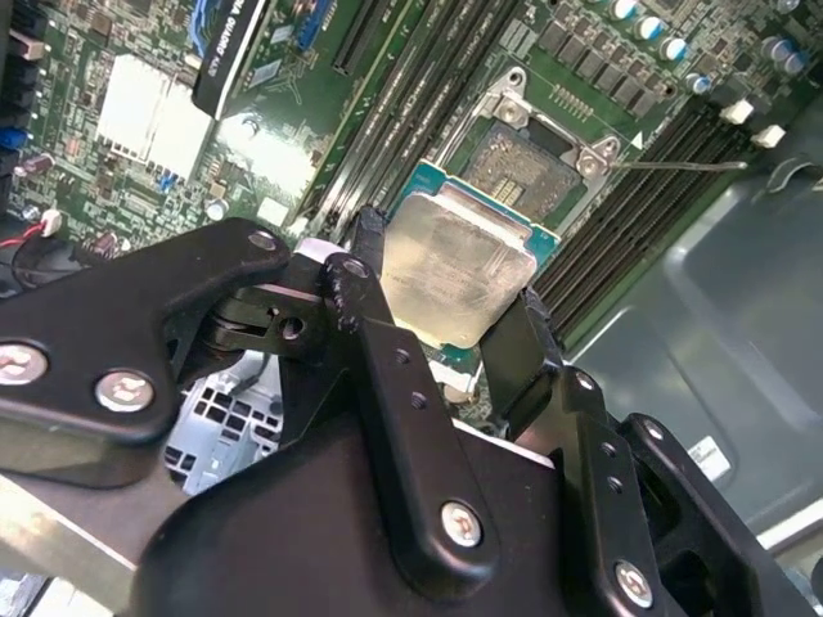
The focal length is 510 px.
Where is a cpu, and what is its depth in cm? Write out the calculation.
Position in the image: (462, 264)
Edge pixels: (386, 228), (512, 300)
Size in pixels = √((512 - 386)² + (300 - 228)²) = 145 px
Real size ≈ 4.2 cm
Depth = focal length × real size / size in pixels = 510 × 4.2 / 145 = 14.8 cm
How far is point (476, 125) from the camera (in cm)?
23.3
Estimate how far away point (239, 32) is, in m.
0.15
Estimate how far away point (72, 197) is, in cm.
25.8
